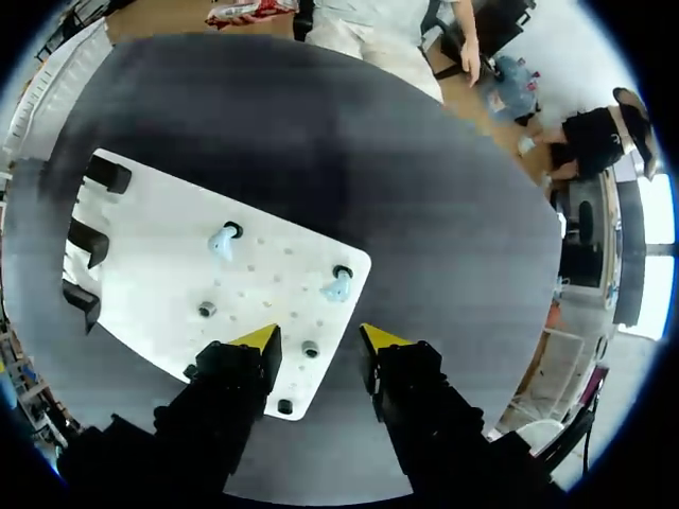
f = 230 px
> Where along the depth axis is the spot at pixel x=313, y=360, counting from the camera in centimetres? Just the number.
15.6
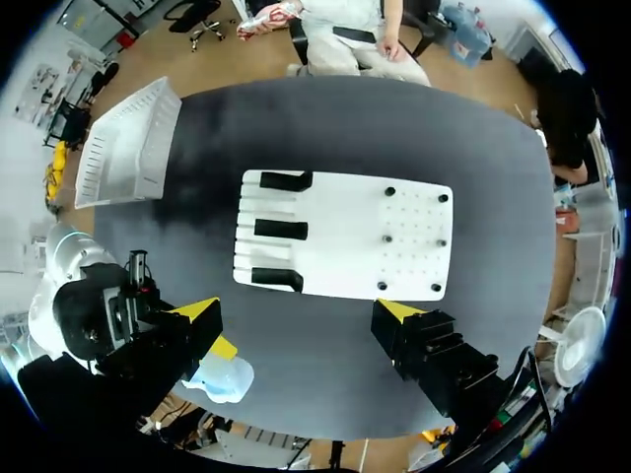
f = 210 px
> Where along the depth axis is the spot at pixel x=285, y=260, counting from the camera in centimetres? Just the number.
26.7
